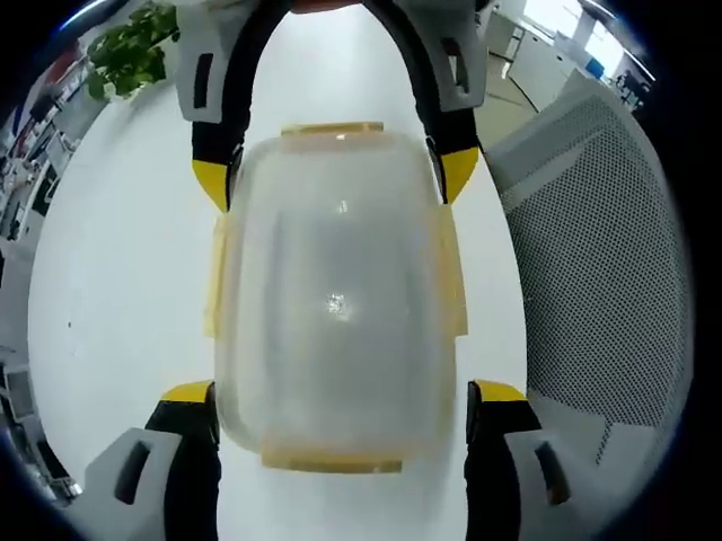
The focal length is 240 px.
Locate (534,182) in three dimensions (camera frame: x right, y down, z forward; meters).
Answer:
(0.177, -0.089, 0.174)

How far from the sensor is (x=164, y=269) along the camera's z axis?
17.2 cm

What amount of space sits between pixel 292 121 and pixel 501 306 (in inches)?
10.57

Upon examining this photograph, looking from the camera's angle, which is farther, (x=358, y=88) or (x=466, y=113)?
(x=358, y=88)

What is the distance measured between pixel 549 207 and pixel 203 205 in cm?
32.9

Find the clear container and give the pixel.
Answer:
(335,300)

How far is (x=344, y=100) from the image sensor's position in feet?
0.732

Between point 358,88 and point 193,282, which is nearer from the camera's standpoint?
point 193,282

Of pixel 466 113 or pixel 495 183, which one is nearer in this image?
pixel 466 113

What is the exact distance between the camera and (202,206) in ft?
0.617

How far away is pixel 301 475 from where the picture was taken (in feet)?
0.415

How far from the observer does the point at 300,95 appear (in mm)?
229

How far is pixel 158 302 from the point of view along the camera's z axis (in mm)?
164

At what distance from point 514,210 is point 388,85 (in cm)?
21.6

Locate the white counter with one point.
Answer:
(114, 282)

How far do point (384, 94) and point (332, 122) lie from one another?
0.085m

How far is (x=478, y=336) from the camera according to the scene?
0.157 meters

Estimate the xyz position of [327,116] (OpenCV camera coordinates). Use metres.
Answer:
(-0.029, -0.166, 0.215)

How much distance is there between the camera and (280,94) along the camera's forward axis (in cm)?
23.2
